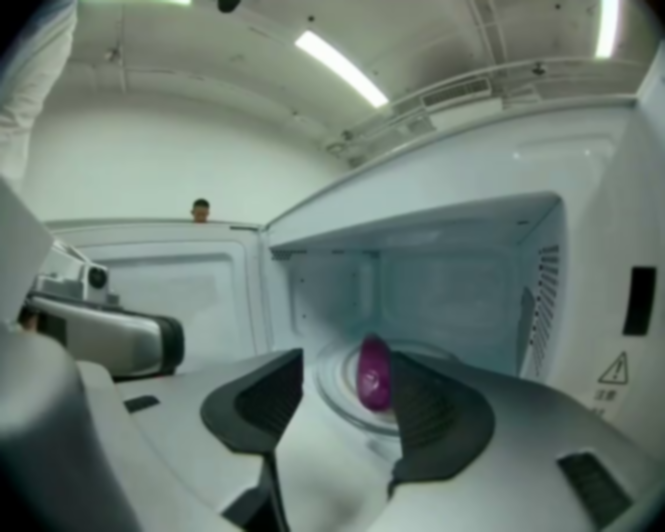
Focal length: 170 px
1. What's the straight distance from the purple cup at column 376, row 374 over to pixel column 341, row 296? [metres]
0.224
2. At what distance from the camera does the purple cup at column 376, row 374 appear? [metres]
0.149
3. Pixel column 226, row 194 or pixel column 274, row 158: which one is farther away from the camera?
pixel column 274, row 158
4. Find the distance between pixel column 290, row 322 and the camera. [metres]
0.277
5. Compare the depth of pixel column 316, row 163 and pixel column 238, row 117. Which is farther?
pixel column 316, row 163
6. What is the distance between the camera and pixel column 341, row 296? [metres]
0.369
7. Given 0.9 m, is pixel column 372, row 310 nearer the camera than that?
yes
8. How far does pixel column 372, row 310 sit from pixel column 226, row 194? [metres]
2.276
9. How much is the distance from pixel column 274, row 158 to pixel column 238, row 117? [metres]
0.790
